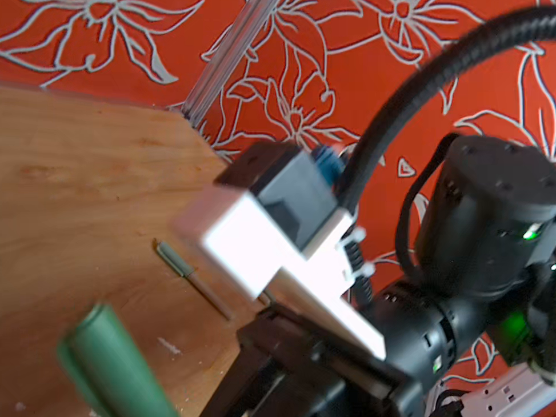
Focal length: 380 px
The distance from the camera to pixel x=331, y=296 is 142 millimetres.
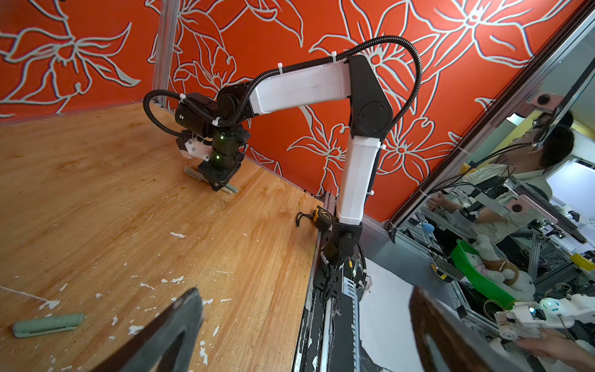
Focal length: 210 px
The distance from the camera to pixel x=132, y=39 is 619 millimetres.
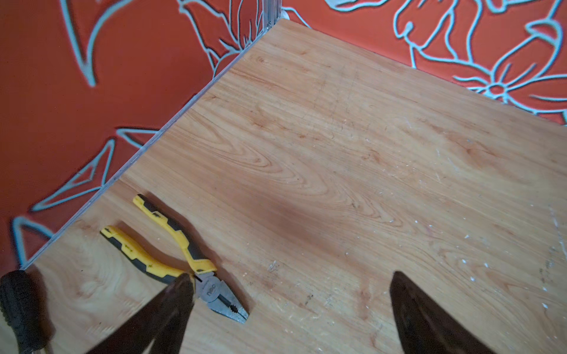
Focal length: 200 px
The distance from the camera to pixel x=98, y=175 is 277 millimetres.
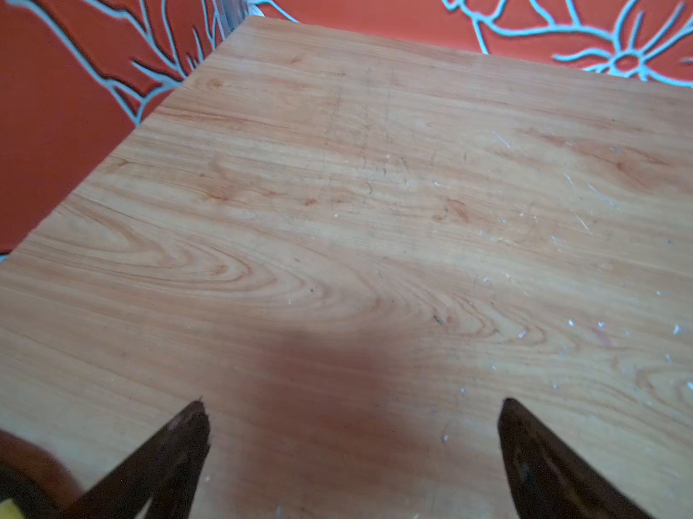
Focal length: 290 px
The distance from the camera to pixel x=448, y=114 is 284 millimetres.
